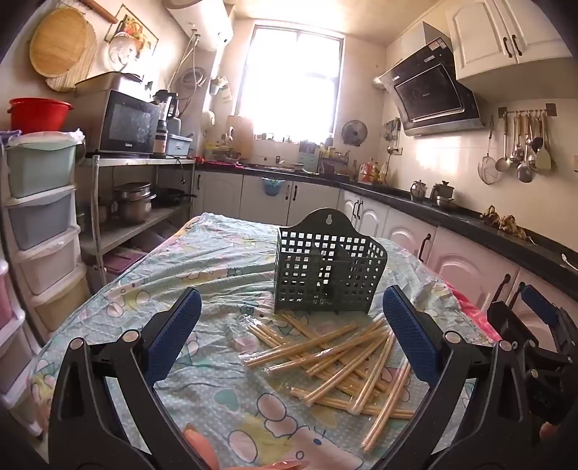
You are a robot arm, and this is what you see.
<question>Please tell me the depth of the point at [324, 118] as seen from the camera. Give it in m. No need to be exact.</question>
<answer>2.25 m.</answer>
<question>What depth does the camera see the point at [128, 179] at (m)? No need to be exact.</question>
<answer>1.25 m.</answer>
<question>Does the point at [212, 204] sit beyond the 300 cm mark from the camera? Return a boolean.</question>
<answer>False</answer>
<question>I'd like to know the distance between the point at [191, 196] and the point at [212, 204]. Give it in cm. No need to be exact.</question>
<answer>36 cm.</answer>
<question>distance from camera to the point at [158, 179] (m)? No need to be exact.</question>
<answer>1.66 m.</answer>
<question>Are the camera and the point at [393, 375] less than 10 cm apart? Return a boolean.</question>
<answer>False</answer>
